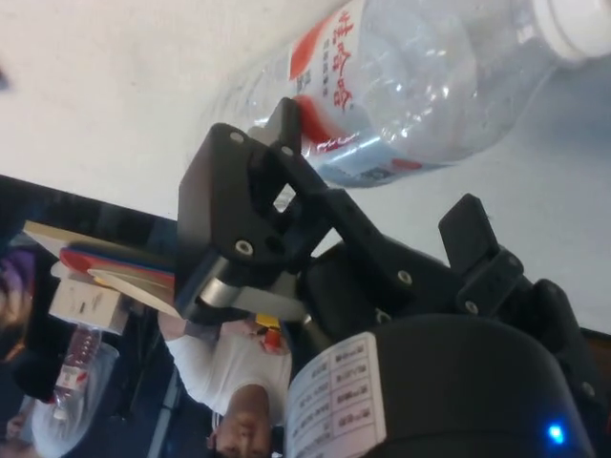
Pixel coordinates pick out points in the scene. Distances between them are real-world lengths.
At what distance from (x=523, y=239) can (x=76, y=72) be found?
0.33 m

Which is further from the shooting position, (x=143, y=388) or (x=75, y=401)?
(x=143, y=388)

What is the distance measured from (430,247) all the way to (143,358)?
406.9 cm

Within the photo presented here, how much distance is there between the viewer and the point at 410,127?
187mm

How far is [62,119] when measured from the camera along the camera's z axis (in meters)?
0.43

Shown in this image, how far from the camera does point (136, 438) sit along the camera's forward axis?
4.32 metres

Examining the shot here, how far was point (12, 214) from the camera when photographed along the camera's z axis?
1.89 m

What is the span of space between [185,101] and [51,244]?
1.05 meters

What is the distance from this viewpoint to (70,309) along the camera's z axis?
1.40m

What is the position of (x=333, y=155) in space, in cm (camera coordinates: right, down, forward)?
(1.0, -3.1, 21.6)

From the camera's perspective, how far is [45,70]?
0.36 m

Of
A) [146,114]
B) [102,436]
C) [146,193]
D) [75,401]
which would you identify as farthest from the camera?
[102,436]

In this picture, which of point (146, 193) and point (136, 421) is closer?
point (146, 193)

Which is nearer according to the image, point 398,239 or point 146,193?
point 398,239

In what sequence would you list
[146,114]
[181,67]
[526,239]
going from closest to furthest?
[181,67], [146,114], [526,239]

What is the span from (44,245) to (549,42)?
4.357ft

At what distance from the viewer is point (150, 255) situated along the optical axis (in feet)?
3.97

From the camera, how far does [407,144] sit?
0.19m

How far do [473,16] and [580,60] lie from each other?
3.3 centimetres

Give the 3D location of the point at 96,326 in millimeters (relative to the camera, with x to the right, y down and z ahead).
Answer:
(-506, 210, 1406)

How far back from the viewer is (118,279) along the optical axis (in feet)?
4.00

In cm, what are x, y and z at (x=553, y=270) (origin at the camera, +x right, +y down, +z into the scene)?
(20.3, 2.6, 48.3)

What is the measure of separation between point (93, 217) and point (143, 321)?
2557 millimetres
